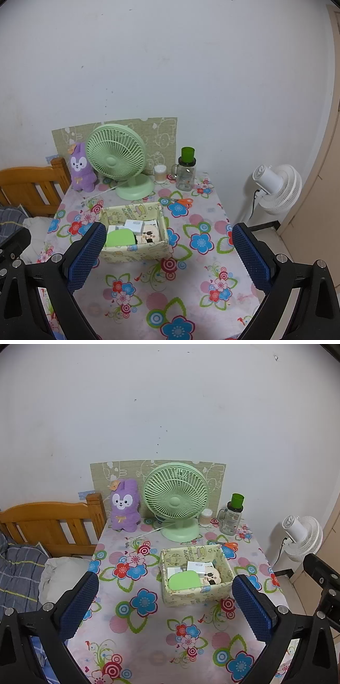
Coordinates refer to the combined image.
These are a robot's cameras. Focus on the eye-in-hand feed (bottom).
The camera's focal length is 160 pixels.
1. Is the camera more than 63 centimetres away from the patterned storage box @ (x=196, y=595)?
no
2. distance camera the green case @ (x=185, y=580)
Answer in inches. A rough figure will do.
About 17 inches.
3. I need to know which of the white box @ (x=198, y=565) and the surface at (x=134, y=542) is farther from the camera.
My answer is the surface at (x=134, y=542).
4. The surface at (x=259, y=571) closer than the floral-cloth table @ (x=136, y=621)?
no
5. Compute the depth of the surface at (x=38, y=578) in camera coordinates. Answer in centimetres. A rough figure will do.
I'd say 60 centimetres.
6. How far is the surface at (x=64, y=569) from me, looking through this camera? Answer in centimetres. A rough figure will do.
I'd say 55 centimetres.
